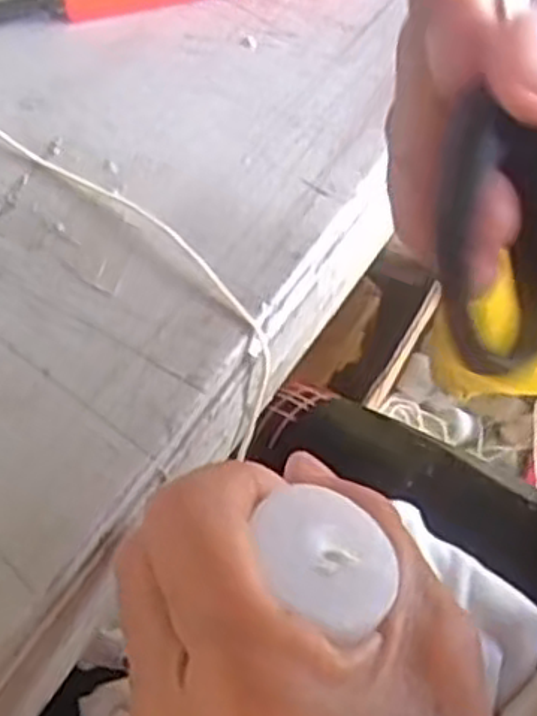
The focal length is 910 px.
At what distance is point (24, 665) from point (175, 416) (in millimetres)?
80

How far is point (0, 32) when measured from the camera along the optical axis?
1.168 ft

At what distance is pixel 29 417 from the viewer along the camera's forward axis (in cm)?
26.0

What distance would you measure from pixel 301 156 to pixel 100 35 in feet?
0.320

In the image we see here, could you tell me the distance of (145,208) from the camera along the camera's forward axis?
1.002 feet

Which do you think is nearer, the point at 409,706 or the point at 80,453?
the point at 409,706

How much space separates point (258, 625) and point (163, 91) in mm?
229

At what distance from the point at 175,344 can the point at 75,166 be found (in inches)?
3.27

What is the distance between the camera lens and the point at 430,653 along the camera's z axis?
0.190 metres

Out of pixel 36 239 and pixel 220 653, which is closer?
pixel 220 653

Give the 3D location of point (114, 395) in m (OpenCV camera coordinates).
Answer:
(-0.046, 0.011, 0.267)

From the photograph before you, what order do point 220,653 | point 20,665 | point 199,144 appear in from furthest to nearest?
point 199,144 > point 20,665 > point 220,653

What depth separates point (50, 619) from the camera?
23.9 cm

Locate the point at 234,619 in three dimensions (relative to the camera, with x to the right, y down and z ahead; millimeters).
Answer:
(-7, 49, 169)

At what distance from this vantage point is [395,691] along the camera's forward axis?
7.17 inches

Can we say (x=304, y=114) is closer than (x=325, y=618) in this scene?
No

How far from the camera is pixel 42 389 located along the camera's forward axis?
0.870 ft

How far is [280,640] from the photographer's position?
0.170 meters

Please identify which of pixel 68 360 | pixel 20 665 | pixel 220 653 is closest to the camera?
pixel 220 653

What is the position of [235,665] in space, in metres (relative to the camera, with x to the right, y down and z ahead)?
(-0.006, 0.057, 0.167)

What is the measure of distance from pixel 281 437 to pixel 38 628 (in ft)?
0.811

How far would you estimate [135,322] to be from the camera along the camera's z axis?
0.929 feet

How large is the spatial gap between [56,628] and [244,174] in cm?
16.6
